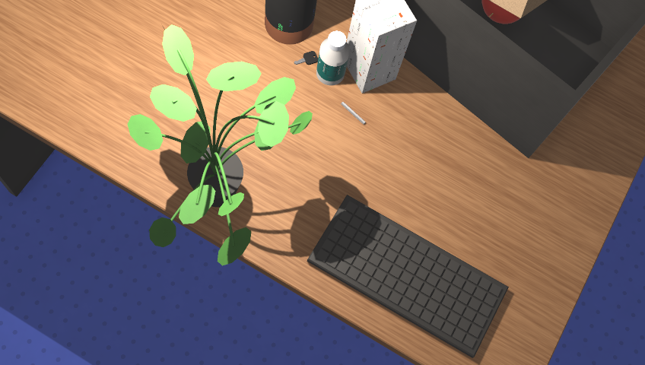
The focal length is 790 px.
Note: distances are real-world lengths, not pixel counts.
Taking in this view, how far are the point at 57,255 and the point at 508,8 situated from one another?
1203 mm

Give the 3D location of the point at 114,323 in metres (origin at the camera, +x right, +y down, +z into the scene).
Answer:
(-0.488, 0.331, 1.857)

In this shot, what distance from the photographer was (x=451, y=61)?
4.348 feet

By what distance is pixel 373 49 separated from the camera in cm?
125.3

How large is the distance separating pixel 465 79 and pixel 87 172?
1062 mm

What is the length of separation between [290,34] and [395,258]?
1.419ft

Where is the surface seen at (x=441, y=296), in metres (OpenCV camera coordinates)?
(0.189, 0.181, 1.254)

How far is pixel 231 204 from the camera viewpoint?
39.05 inches

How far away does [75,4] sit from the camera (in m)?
1.40

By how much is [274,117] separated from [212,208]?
355 millimetres

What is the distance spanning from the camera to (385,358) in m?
1.88

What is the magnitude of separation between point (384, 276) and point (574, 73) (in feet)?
1.75

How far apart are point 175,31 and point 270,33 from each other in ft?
1.28

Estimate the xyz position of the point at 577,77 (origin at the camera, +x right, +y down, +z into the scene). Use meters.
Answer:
(0.463, -0.190, 1.437)

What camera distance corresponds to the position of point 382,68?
1.33 meters

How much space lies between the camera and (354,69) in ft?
4.50

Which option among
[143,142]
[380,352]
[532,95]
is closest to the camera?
[143,142]

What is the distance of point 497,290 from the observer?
49.83 inches

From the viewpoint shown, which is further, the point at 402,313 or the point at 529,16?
the point at 529,16

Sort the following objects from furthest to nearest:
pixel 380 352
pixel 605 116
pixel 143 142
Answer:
pixel 380 352
pixel 605 116
pixel 143 142

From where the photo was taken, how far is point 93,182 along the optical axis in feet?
6.48

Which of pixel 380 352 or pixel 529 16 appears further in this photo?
pixel 380 352
